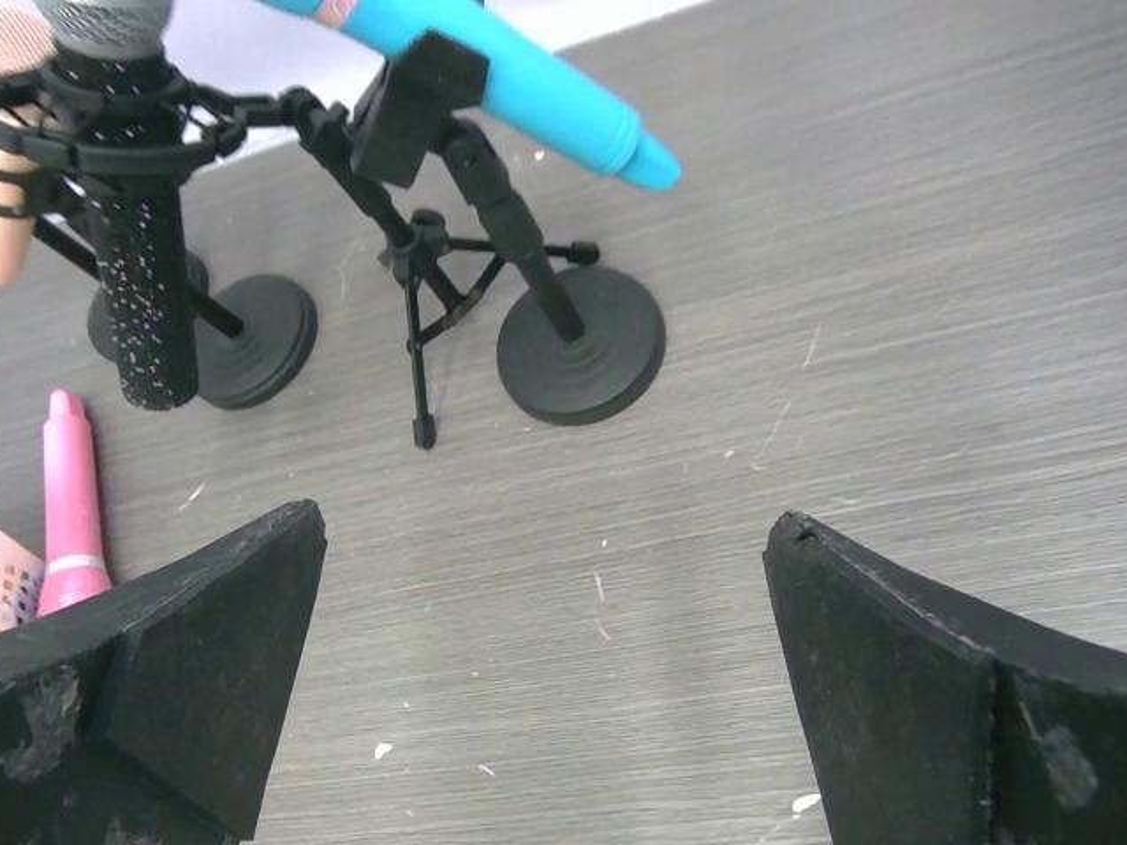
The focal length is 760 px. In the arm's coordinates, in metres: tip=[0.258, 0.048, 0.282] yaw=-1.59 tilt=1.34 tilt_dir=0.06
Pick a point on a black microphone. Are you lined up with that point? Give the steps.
Black microphone: at (111, 80)
Spot straight below the gripper: (720, 692)
Error right in the image: about -0.182 m
Error up in the image: about 0.204 m
Image right, in the arm's axes = (cos(yaw), sin(yaw)) = (cos(-1.59), sin(-1.59)) = (-0.019, -1.000)
Image up, in the arm's axes = (-sin(yaw), cos(yaw)) = (1.000, -0.019)
Move = error right * image right + error up * image up = -0.182 * (-0.019, -1.000) + 0.204 * (1.000, -0.019) = (0.207, 0.178) m
New position = tip + move = (0.258, 0.048) + (0.207, 0.178) = (0.465, 0.226) m
Distance to move = sqrt(0.207^2 + 0.178^2) = 0.273 m
Lined up (within 0.02 m)? 0.273 >= 0.02, so no
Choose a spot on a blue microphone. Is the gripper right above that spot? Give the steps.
Blue microphone: at (541, 97)
Spot straight below the gripper: (720, 692)
Error right in the image: about -0.025 m
Error up in the image: about 0.203 m
Image right, in the arm's axes = (cos(yaw), sin(yaw)) = (cos(-1.59), sin(-1.59)) = (-0.019, -1.000)
Image up, in the arm's axes = (-sin(yaw), cos(yaw)) = (1.000, -0.019)
Move = error right * image right + error up * image up = -0.025 * (-0.019, -1.000) + 0.203 * (1.000, -0.019) = (0.203, 0.021) m
New position = tip + move = (0.258, 0.048) + (0.203, 0.021) = (0.461, 0.069) m
Distance to move = sqrt(0.203^2 + 0.021^2) = 0.204 m
Lined up (within 0.02 m)? 0.204 >= 0.02, so no
